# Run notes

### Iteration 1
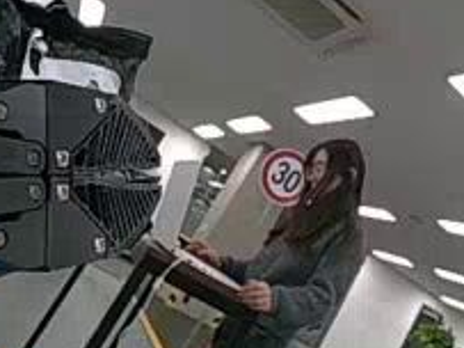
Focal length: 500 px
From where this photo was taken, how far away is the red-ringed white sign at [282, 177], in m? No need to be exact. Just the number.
4.0

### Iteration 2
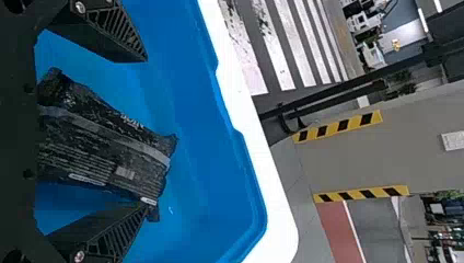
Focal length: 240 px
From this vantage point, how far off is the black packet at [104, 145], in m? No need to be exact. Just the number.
0.2
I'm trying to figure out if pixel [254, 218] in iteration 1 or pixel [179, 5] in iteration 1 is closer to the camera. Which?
pixel [179, 5] in iteration 1
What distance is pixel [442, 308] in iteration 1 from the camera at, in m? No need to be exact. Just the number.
7.0

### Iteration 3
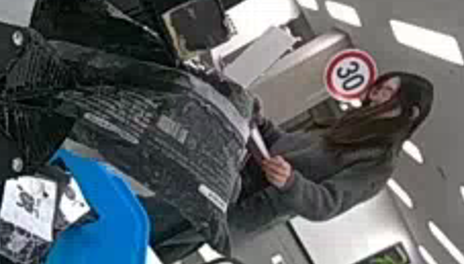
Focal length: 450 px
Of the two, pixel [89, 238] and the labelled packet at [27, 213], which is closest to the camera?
labelled packet at [27, 213]

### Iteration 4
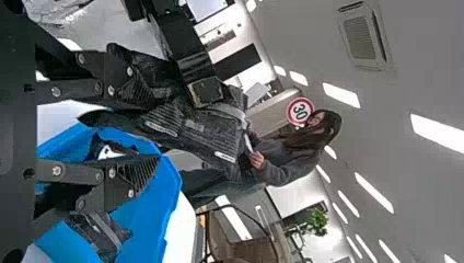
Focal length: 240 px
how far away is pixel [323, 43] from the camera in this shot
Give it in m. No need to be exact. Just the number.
4.1
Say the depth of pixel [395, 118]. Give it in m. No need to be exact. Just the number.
3.2
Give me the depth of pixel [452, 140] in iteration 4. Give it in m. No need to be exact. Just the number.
2.3
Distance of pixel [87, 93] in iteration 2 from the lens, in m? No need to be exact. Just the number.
0.2
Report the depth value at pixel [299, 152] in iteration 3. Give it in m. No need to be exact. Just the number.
1.6
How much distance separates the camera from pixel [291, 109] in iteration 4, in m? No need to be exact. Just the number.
3.9
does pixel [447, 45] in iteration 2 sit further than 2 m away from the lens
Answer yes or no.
No
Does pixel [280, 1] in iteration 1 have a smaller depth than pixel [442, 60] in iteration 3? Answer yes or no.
Yes
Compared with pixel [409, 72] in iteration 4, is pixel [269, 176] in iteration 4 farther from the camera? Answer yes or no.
No
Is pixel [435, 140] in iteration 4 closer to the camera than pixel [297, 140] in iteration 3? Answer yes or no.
No
